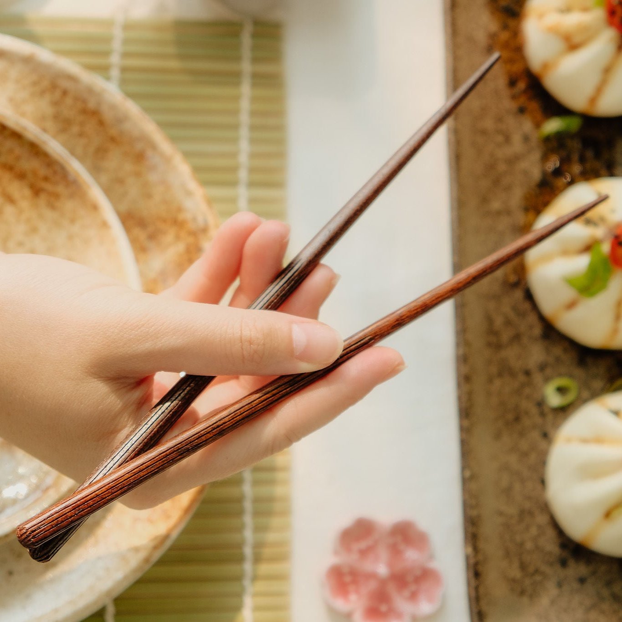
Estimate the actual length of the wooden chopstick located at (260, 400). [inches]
It measures roughly 8.7 inches.
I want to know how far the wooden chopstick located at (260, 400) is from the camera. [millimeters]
It's about 320 millimeters away.
